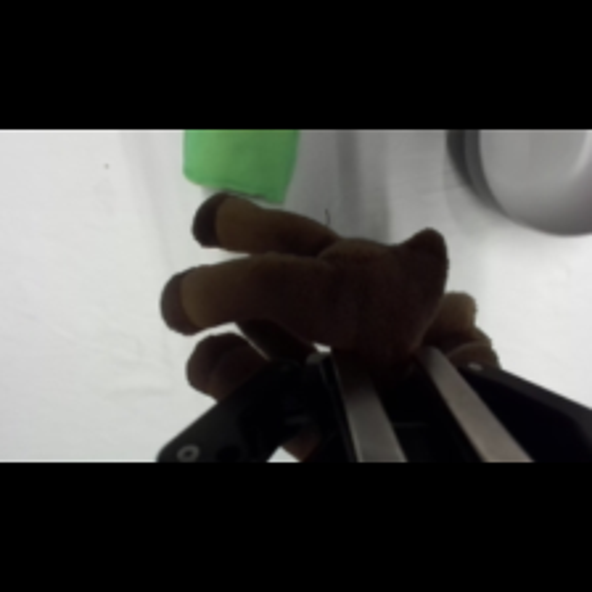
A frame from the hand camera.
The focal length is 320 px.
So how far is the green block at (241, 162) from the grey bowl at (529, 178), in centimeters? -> Somewhere around 27 cm.
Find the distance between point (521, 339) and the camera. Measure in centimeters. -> 35 cm or so.
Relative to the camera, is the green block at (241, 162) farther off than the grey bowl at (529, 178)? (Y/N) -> N.
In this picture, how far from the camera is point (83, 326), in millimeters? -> Estimated at 335 mm.
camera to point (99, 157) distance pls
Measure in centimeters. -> The depth is 29 cm.
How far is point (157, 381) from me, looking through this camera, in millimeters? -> Maybe 356 mm.
